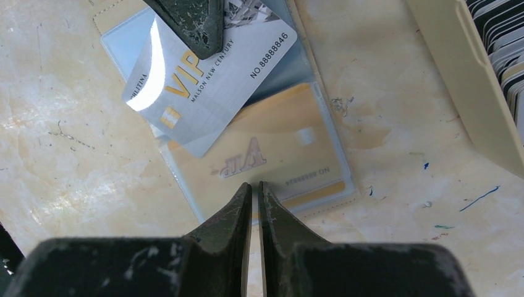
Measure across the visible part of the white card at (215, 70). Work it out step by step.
True span ≈ 5.4 cm
Edge pixels: (154, 21), (249, 97)
Span in pixels = √((249 − 154)² + (97 − 21)²) = 122 px
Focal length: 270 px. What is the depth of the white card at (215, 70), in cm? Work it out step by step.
Depth = focal length × true span / span in pixels = 270 × 5.4 / 122 = 12.0 cm
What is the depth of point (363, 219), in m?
0.17
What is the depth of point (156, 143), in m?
0.17
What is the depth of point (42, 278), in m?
0.03
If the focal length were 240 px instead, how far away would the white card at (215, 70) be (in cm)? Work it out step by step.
Depth = focal length × true span / span in pixels = 240 × 5.4 / 122 = 10.6 cm
